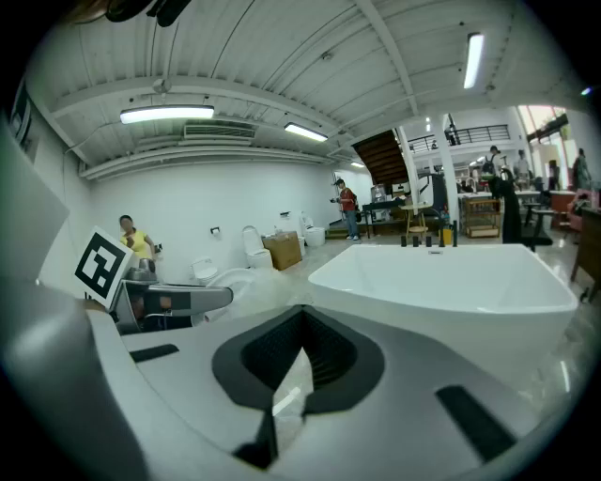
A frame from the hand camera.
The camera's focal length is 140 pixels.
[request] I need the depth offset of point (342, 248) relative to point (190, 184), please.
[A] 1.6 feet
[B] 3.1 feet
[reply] B
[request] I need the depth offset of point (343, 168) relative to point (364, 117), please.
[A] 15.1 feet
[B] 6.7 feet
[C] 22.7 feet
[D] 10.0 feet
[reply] D
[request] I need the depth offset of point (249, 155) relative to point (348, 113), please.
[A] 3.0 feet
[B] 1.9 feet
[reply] B
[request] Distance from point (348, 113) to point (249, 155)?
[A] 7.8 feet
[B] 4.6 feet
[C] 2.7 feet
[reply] A
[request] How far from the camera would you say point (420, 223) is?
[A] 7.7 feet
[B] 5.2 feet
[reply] A
